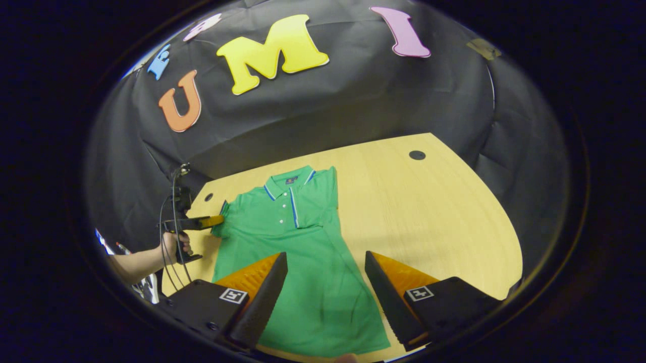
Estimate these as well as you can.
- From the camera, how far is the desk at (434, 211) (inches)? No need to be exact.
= 12
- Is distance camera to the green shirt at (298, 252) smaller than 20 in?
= Yes.
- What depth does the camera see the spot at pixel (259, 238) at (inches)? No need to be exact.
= 14
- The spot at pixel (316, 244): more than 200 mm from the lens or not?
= Yes.
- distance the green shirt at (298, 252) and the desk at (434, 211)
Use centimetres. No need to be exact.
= 32
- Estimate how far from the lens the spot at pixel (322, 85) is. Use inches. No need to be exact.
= 17
